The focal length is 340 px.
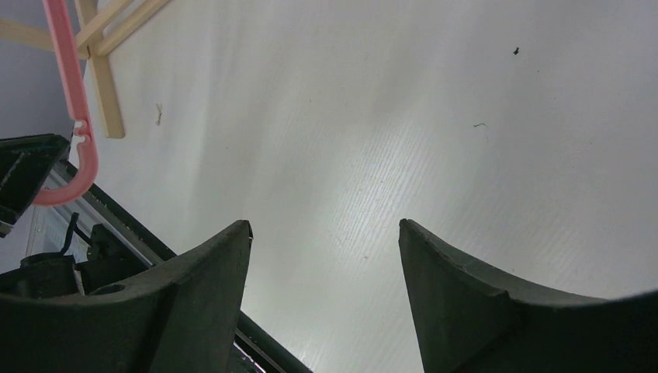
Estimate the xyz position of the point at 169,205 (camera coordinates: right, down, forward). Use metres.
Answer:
(-0.221, 0.025, 0.468)

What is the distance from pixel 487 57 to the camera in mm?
270

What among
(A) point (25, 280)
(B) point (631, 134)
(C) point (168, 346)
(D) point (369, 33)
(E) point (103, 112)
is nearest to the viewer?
(C) point (168, 346)

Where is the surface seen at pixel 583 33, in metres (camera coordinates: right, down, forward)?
(0.185, -0.112, 0.240)

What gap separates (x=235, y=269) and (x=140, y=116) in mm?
456

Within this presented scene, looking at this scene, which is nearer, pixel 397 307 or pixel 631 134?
pixel 631 134

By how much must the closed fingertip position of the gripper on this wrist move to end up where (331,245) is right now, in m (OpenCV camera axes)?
(0.006, 0.043, 0.199)

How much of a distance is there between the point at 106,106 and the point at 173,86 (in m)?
0.13

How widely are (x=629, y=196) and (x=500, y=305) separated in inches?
9.78

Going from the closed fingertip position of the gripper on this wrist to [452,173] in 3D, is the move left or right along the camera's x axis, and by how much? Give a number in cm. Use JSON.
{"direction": "right", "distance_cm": 10.9}

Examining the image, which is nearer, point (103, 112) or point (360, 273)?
point (360, 273)

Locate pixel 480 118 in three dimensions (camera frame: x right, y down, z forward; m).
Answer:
(0.126, -0.057, 0.275)

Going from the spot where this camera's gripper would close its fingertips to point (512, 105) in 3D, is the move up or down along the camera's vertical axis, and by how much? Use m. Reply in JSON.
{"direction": "up", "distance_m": 0.082}

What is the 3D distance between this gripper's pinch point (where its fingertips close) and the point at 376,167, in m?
0.18

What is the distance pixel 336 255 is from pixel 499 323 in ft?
0.94

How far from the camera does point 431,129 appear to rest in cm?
29.4

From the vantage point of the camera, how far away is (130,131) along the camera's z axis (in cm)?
50.1

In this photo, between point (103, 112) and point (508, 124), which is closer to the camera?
point (508, 124)

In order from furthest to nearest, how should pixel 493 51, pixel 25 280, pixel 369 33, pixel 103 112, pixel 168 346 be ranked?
pixel 103 112, pixel 25 280, pixel 369 33, pixel 493 51, pixel 168 346

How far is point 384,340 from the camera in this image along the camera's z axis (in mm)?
326

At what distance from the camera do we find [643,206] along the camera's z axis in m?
0.23

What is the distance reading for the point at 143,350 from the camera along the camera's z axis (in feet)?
0.21

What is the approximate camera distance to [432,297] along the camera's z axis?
103 millimetres

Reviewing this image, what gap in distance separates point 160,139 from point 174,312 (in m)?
0.45

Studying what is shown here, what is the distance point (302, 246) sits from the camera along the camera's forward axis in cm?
36.6

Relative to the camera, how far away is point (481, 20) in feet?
0.89
